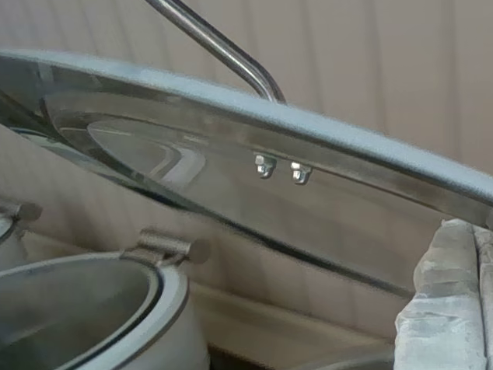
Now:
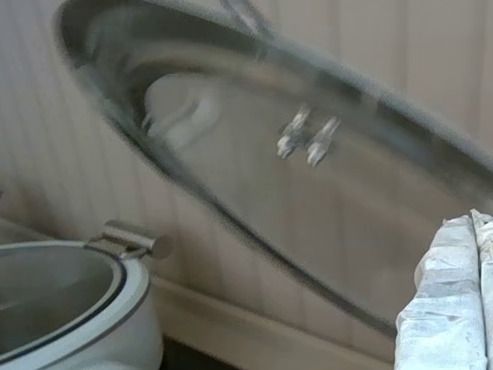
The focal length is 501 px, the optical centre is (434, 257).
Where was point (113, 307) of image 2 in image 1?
[149, 320]
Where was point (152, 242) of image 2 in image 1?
[188, 246]
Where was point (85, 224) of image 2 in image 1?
[123, 233]
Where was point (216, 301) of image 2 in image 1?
[261, 305]
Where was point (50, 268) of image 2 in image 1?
[87, 282]
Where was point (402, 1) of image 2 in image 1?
out of view
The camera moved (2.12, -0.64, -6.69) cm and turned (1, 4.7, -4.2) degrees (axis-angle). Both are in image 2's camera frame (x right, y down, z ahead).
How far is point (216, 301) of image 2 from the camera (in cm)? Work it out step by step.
In image 1: (261, 305)
Lens distortion: small
Corrected for the turn = (261, 305) rotated by (-1, -4.7, 4.2) degrees = (210, 301)
Shift in x = 210 - 216 = -6 px, too small to triangulate
Depth ≈ 71.0 cm
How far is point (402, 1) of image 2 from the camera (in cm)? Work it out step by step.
In image 1: out of view, so can't triangulate
Depth ≈ 42.6 cm
